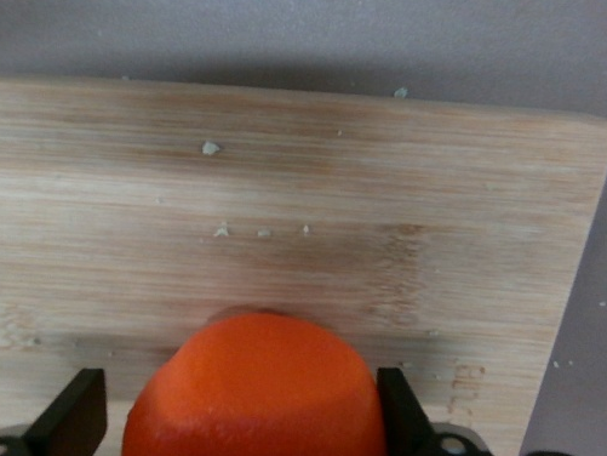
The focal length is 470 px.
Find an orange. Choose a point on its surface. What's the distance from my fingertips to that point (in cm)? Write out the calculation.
Where the fingertips would meet: pixel (242, 379), depth ≈ 16.4 cm
Orange: pixel (265, 402), depth ≈ 11.4 cm
Forward = object depth − fingertip depth = 11.4 − 16.4 = -5.0 cm
Right of the fingertips ≈ 0.9 cm
Down from the fingertips ≈ -1.4 cm
Straight-line distance = √(forward² + right² + down²) = √((-5.0)² + 0.9² + (-1.4)²) = 5.3 cm
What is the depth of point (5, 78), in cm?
13.0
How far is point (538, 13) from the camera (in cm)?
13.1
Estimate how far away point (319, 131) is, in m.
0.13
